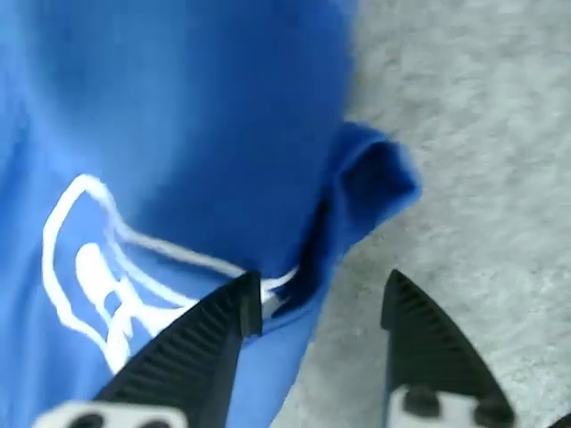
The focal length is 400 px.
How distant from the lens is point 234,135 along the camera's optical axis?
155 millimetres

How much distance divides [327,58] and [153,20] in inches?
2.48

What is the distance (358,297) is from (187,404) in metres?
0.131

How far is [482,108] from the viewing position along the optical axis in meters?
0.167

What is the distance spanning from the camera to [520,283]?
19.7cm

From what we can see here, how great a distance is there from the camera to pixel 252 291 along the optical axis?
0.122 meters

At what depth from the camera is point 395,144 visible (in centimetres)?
16.8

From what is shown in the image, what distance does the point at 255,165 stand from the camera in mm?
159

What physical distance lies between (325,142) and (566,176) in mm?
111

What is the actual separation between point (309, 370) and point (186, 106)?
5.87 inches

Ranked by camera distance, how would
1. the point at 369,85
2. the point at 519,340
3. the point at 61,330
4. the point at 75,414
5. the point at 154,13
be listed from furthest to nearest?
the point at 519,340 > the point at 61,330 > the point at 369,85 > the point at 154,13 > the point at 75,414

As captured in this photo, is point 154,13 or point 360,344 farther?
point 360,344

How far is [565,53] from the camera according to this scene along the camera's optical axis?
0.159m

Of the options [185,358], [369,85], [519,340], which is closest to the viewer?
[185,358]

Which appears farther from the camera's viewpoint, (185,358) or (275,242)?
(275,242)

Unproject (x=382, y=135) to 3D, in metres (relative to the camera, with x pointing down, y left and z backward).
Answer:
(-0.032, -0.040, -0.163)

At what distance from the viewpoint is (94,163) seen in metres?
0.159

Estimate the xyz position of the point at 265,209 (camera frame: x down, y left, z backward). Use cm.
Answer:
(-0.2, 0.8, -16.5)

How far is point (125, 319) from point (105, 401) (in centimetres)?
11.3

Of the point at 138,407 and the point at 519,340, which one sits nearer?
the point at 138,407

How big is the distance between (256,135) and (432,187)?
0.082 metres

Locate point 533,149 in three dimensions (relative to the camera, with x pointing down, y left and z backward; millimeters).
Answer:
(-28, -107, -173)

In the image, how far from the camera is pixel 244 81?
149 mm
